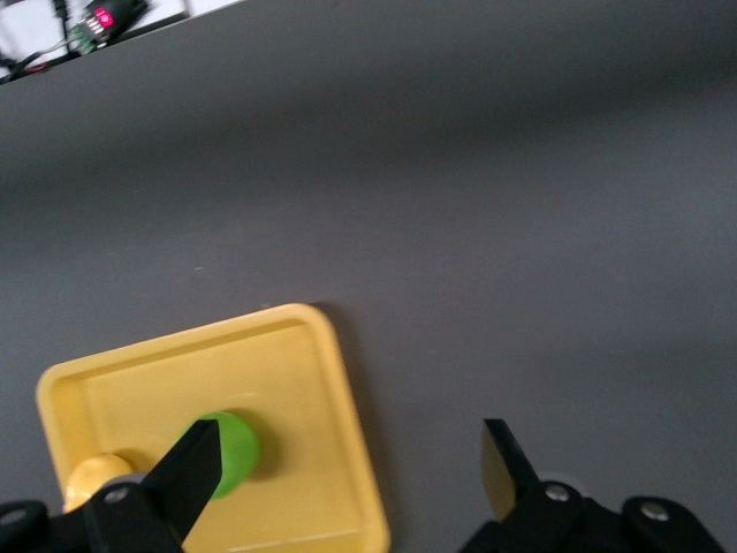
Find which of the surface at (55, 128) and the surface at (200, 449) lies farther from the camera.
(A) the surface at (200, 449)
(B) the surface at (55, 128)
B
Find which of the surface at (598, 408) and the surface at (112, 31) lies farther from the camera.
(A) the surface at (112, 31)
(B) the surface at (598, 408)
A
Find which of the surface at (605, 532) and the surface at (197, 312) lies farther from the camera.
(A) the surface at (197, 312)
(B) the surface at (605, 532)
A
